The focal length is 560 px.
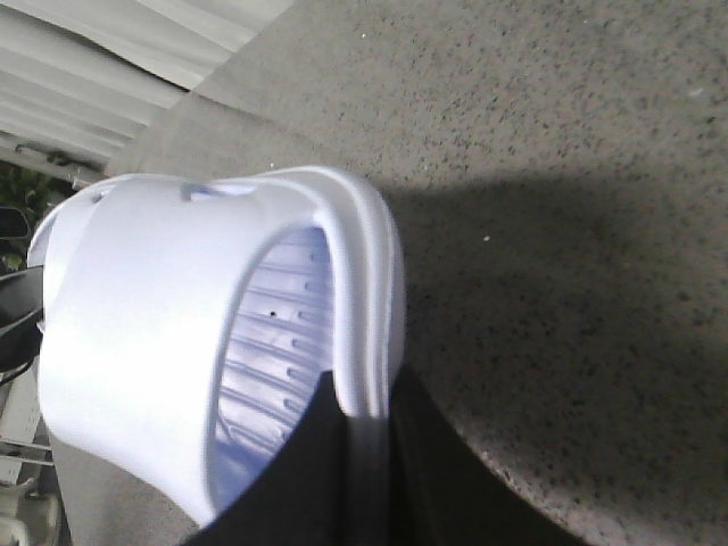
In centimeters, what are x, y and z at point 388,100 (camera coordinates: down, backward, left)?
(-9.9, -34.5, -1.2)

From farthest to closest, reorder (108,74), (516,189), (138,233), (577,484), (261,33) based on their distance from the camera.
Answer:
1. (108,74)
2. (261,33)
3. (516,189)
4. (577,484)
5. (138,233)

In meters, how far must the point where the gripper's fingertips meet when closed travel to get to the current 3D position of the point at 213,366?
0.035

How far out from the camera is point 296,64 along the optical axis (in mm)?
506

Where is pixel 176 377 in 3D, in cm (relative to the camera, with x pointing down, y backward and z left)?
(2.6, -12.6, 4.3)

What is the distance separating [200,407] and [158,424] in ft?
0.050

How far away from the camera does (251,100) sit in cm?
58.7

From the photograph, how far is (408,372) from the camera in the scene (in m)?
0.110

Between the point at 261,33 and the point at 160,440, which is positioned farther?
the point at 261,33

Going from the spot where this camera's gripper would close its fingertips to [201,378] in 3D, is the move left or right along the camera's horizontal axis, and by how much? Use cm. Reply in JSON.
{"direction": "left", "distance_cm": 3.7}

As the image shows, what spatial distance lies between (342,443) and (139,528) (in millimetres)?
490

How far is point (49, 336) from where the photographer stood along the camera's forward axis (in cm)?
15.2

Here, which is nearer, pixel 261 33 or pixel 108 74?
pixel 261 33

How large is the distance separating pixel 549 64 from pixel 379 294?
6.98 inches

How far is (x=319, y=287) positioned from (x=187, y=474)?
0.194 feet

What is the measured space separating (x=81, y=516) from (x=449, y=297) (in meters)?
0.627

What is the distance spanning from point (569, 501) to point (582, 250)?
0.083 m

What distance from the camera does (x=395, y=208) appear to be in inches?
11.94

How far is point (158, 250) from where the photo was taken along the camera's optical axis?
14.4 centimetres

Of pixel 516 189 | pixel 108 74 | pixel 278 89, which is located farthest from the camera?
pixel 108 74

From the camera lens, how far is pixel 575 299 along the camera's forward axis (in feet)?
0.636

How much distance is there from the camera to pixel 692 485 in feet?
0.487

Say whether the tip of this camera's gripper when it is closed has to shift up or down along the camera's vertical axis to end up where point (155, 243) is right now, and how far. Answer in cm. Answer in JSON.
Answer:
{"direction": "up", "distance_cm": 3.6}

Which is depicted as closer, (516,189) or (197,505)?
(197,505)

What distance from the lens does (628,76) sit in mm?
204

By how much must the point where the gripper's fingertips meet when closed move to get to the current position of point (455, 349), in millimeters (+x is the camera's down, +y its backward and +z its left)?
(5, -117, -36)

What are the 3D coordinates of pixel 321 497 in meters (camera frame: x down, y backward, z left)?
(0.030, -0.071, 0.006)
